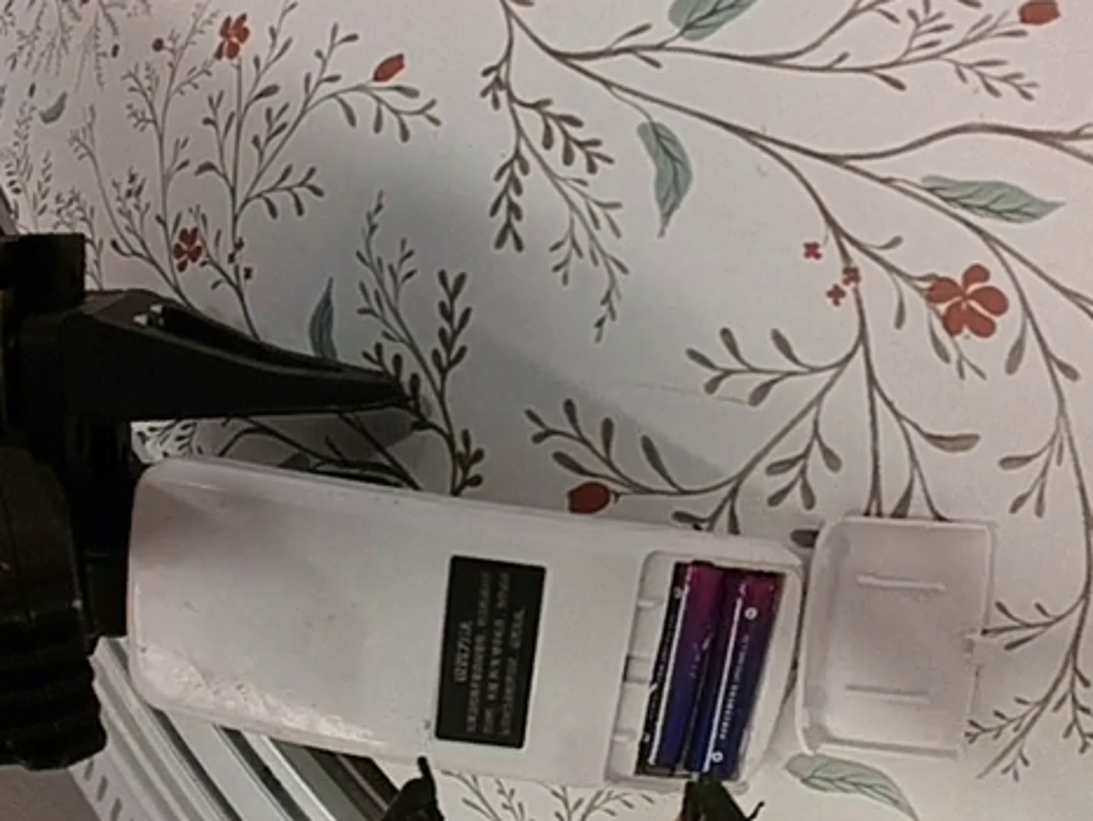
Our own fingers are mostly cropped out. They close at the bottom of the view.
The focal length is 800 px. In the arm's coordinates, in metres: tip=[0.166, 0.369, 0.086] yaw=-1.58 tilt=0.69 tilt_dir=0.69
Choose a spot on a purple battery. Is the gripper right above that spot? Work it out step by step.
Purple battery: pixel (749, 604)
Spot straight below the gripper: (698, 691)
Gap right in the image ≈ 0.008 m
Gap up in the image ≈ 0.017 m
Image right, in the arm's axes = (cos(yaw), sin(yaw)) = (cos(-1.58), sin(-1.58)) = (-0.009, -1.000)
Image up, in the arm's axes = (-sin(yaw), cos(yaw)) = (1.000, -0.009)
Move = gap right × image right + gap up × image up = 0.008 × (-0.009, -1.000) + 0.017 × (1.000, -0.009) = (0.017, -0.008) m
New position = tip + move = (0.166, 0.369) + (0.017, -0.008) = (0.183, 0.361) m
Length of the move = √(0.017² + (-0.008)²) = 0.019 m
Lined up (within 0.02 m)? 0.019 < 0.02, so yes
